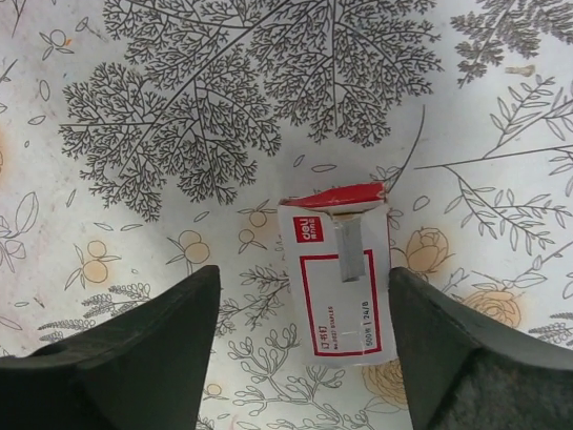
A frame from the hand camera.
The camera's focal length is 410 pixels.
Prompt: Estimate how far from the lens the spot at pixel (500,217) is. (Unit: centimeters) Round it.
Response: Around 15 cm.

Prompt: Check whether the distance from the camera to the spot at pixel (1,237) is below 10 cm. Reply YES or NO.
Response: NO

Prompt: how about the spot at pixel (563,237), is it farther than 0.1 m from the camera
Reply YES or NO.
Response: YES

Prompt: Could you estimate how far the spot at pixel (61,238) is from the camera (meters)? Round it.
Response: About 0.18 m.

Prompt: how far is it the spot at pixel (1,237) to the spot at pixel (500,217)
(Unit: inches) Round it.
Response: About 8 in.

